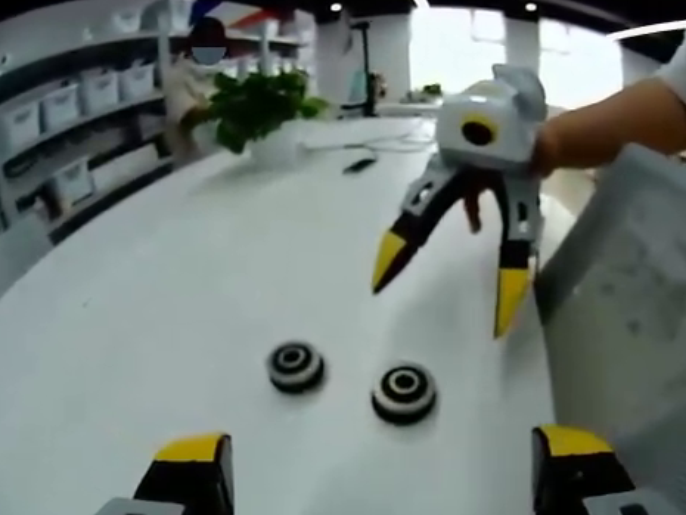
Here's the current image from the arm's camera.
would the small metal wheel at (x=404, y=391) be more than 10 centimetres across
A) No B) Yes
A
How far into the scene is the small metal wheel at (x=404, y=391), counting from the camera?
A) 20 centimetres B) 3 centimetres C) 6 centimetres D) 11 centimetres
A
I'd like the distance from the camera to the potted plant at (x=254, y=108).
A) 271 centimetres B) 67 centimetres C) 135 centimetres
B
